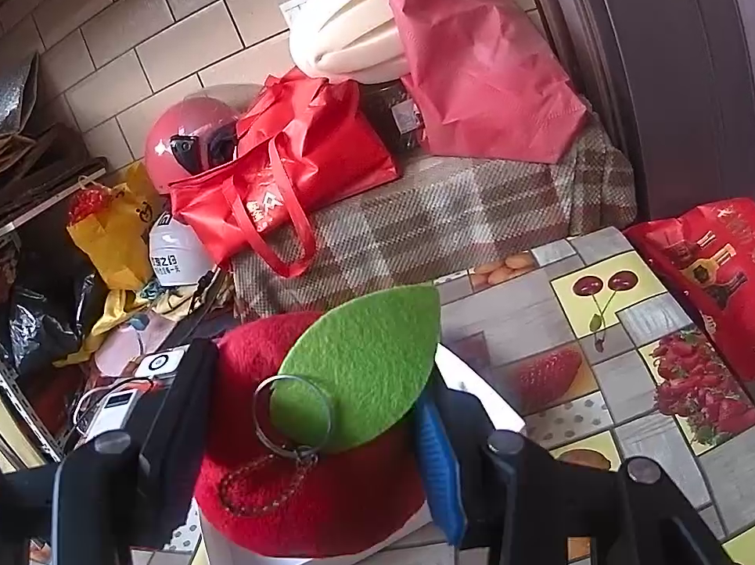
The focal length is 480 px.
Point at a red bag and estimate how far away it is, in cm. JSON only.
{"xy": [307, 150], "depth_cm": 78.7}
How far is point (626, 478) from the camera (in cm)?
5.9
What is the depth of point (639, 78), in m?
0.59
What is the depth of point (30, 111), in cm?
113.1
